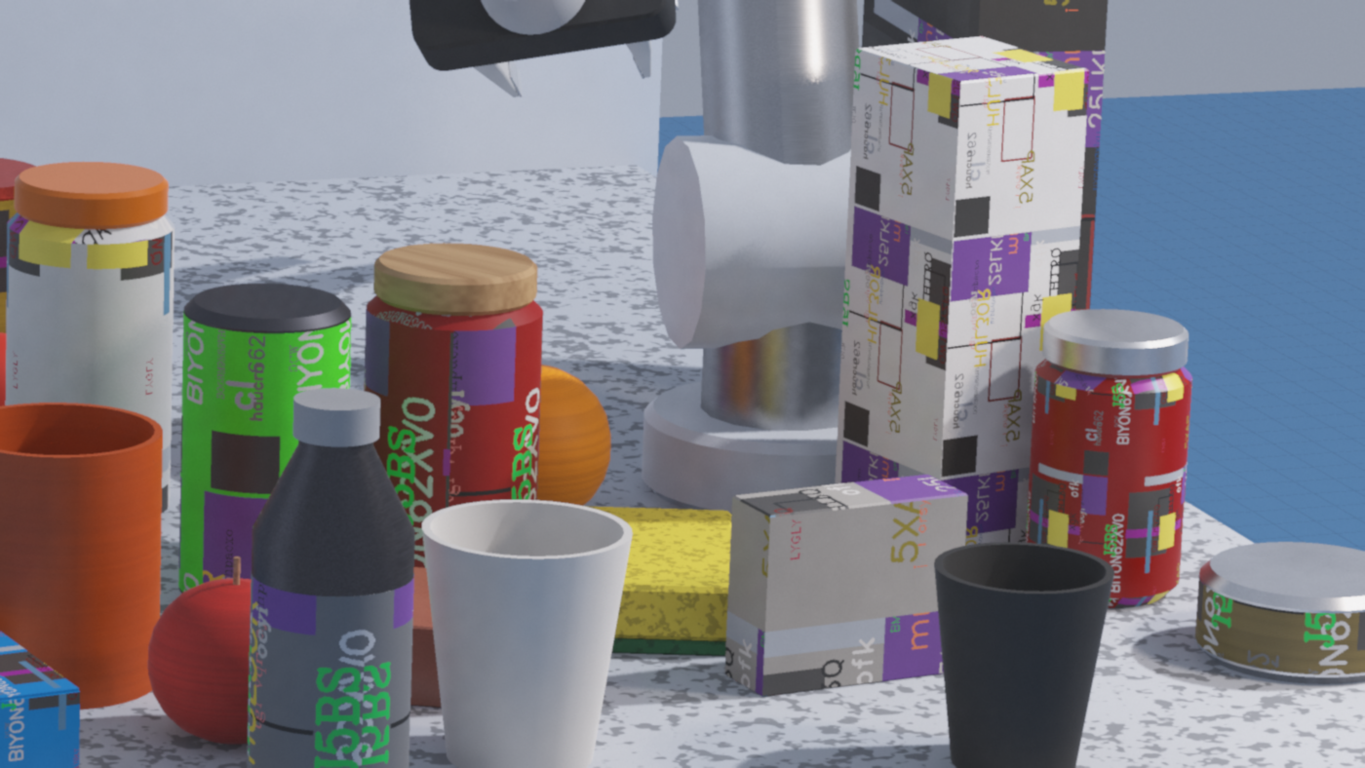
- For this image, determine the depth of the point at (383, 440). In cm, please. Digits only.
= 234
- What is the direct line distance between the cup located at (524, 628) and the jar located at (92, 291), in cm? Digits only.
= 35
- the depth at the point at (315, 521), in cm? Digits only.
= 201
